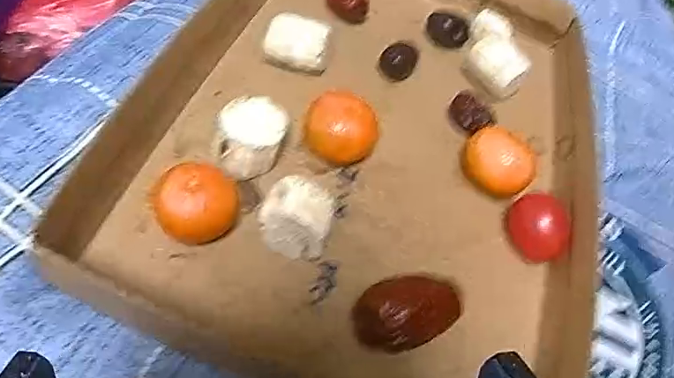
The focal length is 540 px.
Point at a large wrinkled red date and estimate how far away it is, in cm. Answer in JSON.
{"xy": [406, 313], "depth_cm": 18.8}
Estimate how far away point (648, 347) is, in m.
0.212
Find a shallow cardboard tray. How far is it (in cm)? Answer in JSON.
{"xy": [587, 227], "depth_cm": 21.4}
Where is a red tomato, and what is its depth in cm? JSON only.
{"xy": [538, 227], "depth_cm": 21.9}
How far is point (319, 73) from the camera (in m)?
0.285
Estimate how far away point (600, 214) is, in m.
0.210
